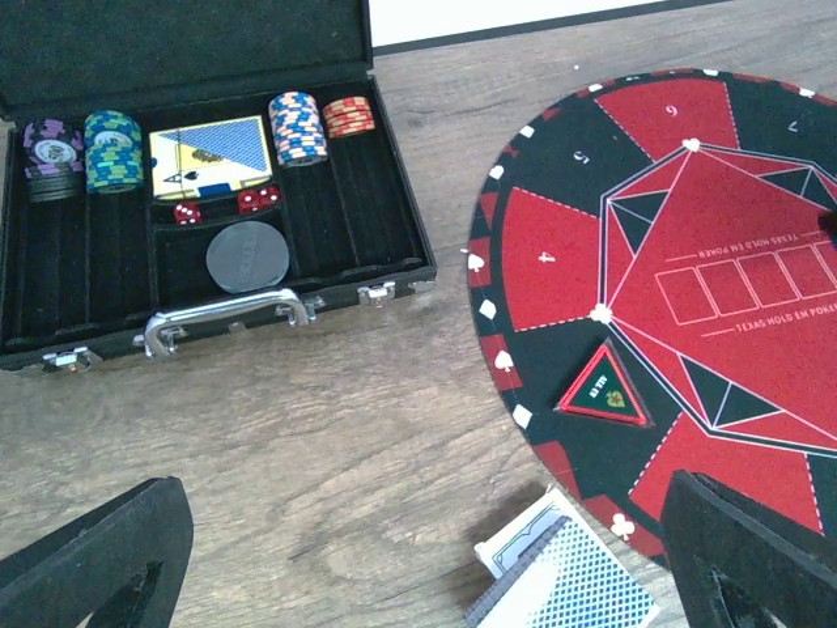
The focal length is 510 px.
(1) In a sideways sweep starting at the far left edge of the camera view, does the gripper line up with the grey disc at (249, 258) before or after its current spot?
a: after
b: before
Solution: b
(2) Suppose a camera move to centre the black hinged case at (106, 280) is too small. Which side of centre will the black hinged case at (106, 280) still be on, right or left?
a: right
b: left
Solution: b
(3) Suppose the lens faces south horizontally: is the black hinged case at (106, 280) more to the east or west of the image centre?
a: east
b: west
Solution: a
(4) If the gripper must move toward the grey disc, should it shift right or left in this view?
a: right
b: left
Solution: b
